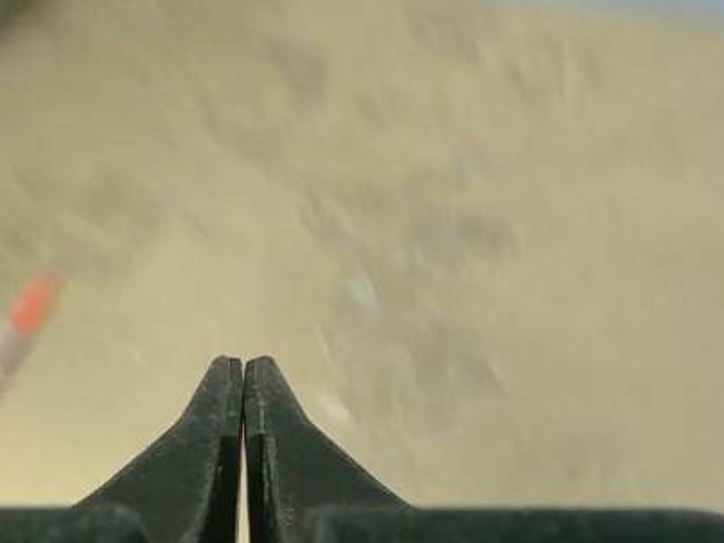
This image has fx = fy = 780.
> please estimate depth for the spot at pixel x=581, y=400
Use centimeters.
Approximately 39.9 centimeters.
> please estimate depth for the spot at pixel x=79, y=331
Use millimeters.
Approximately 459 millimeters.
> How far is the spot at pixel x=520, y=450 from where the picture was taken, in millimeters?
Approximately 390 millimeters.
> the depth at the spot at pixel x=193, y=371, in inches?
Approximately 17.1 inches.
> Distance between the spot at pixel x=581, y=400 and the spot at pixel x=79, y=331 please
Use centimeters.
Approximately 28.7 centimeters.
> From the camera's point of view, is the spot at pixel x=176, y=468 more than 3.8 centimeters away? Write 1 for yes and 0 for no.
1
